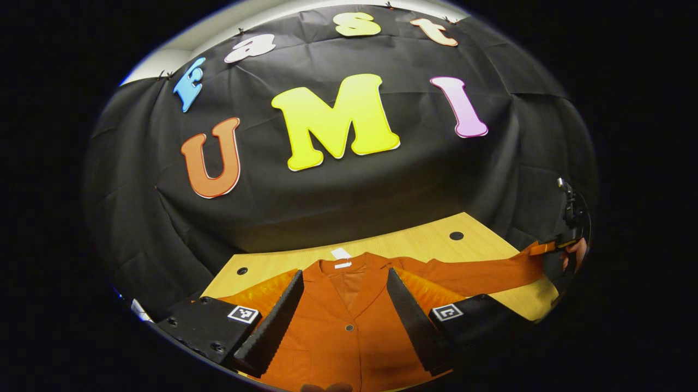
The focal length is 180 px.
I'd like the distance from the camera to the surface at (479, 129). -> 47.3 cm.
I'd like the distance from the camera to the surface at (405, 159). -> 51.3 cm.
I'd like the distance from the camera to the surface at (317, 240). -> 67.1 cm.
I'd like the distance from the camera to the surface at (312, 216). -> 59.2 cm.
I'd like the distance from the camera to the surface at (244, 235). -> 63.8 cm.
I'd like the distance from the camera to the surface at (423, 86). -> 42.7 cm.
